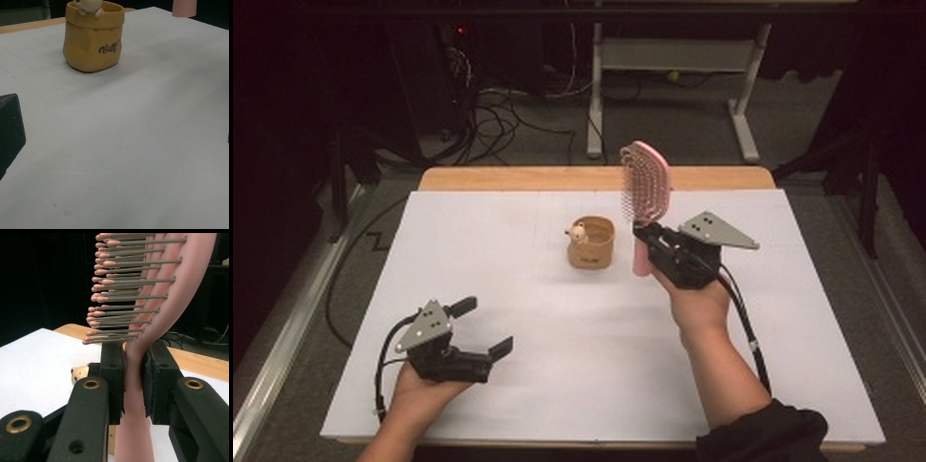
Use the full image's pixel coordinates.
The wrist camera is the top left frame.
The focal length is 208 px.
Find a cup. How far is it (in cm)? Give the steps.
Location: (93, 40)
Edge pixels: (65, 34), (120, 38)
Size in the image = √((120 − 65)² + (38 − 34)²) = 55 px
True size ≈ 7.4 cm
Depth = focal length × true size / size in the image = 208 × 7.4 / 55 = 28.0 cm
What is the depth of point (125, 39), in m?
0.406
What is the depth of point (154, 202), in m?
0.151
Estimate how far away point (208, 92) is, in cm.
28.4
